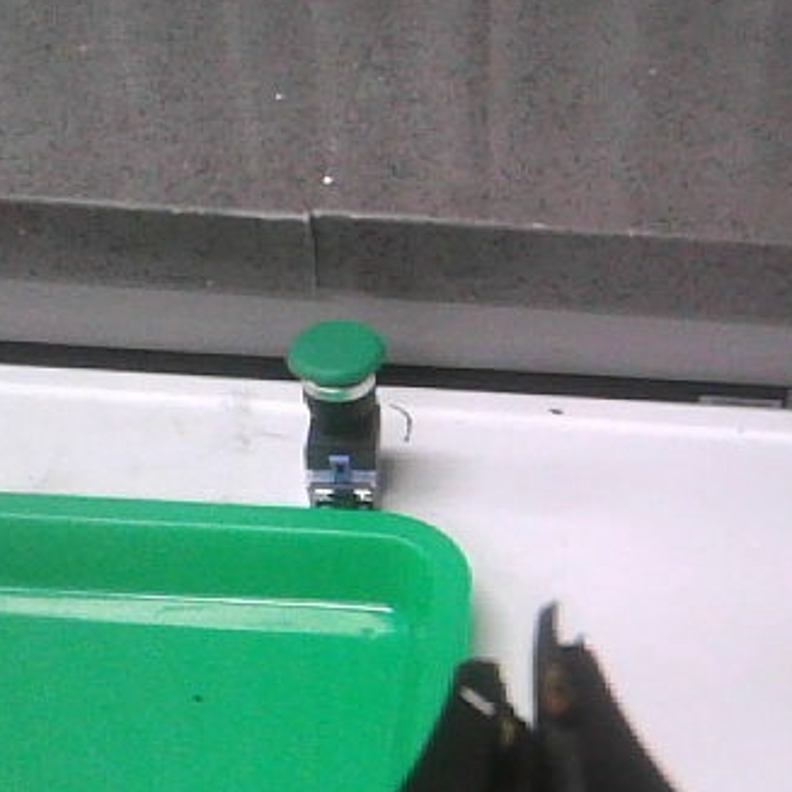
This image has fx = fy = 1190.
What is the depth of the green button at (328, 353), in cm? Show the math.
Real size: about 3.6 cm
Opposite edges: (289, 353), (383, 353)
Size in pixels = 383 - 289 = 94 px
Distance = focal length * real size / size in pixels = 1190 * 3.6 / 94 = 45.6 cm
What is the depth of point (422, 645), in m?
0.426
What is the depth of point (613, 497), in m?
0.512
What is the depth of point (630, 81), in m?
0.614
